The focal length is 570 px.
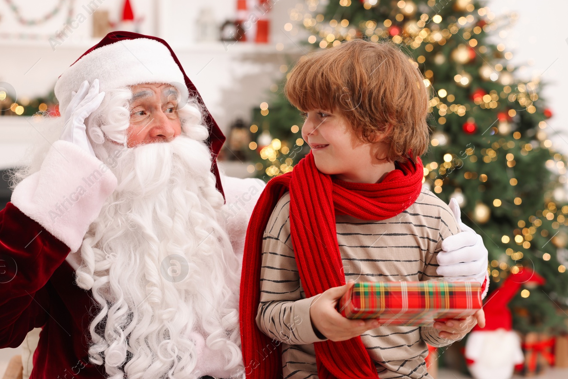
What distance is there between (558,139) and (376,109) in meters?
3.72

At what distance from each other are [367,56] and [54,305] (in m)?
0.95

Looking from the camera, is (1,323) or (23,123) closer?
(1,323)

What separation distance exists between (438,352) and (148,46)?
242 centimetres

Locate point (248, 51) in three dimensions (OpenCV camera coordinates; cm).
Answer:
(-28, -110, 453)

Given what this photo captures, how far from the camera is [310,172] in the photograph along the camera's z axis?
4.16 feet

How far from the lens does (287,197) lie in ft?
4.28

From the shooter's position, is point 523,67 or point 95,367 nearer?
point 95,367

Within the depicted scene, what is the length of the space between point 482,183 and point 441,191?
242 millimetres

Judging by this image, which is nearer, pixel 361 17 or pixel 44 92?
pixel 361 17

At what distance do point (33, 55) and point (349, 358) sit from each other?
13.4 feet

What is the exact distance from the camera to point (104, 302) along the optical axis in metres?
1.31

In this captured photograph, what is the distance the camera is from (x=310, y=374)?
125 centimetres

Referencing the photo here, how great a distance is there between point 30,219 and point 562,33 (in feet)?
14.5

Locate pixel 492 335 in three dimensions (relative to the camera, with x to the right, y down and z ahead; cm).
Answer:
(115, 80, 319)

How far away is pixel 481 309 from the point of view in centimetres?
114

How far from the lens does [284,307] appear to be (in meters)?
1.16

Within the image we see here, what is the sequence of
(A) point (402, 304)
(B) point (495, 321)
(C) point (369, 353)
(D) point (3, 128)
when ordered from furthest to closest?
(D) point (3, 128)
(B) point (495, 321)
(C) point (369, 353)
(A) point (402, 304)

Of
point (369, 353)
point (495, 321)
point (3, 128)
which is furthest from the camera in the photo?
point (3, 128)

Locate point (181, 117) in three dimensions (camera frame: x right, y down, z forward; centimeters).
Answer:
(-29, -20, 157)

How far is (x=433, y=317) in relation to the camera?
106cm

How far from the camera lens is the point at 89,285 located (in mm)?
1294

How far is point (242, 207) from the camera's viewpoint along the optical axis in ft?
5.23
